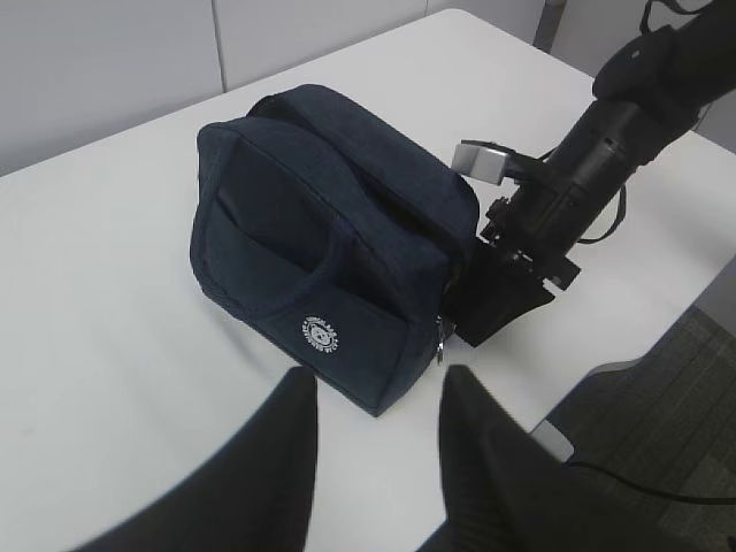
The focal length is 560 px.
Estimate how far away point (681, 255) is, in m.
0.65
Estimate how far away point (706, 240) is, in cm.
66.6
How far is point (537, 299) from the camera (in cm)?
42.9
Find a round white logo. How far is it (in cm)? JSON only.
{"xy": [317, 332], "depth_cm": 43.0}
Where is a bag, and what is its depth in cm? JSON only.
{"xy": [334, 232], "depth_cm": 36.3}
